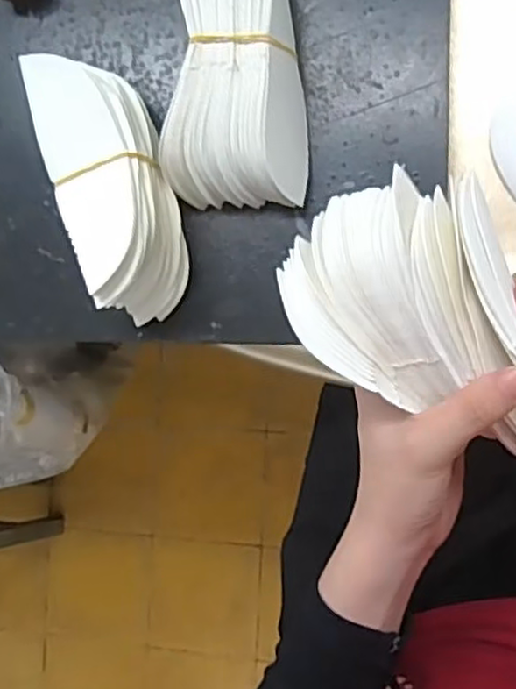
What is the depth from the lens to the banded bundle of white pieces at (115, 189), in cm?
39.7
